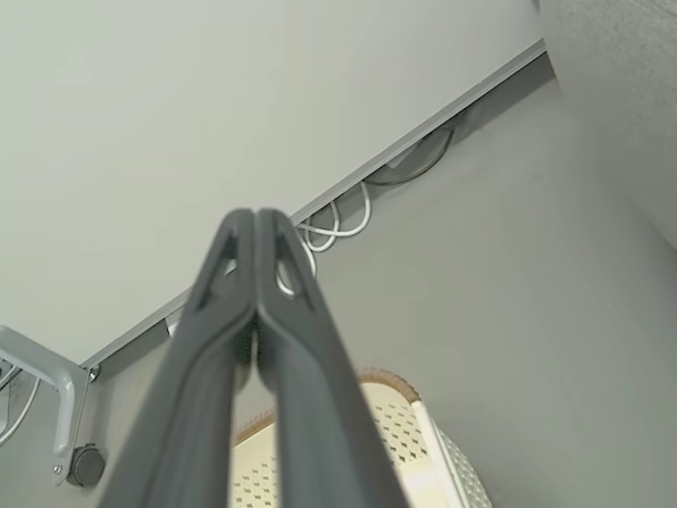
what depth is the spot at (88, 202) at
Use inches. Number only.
29

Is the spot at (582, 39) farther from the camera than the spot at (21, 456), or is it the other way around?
spot at (21, 456)

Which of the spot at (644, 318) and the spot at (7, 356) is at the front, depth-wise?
spot at (644, 318)

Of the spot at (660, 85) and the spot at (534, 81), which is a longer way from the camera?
spot at (534, 81)

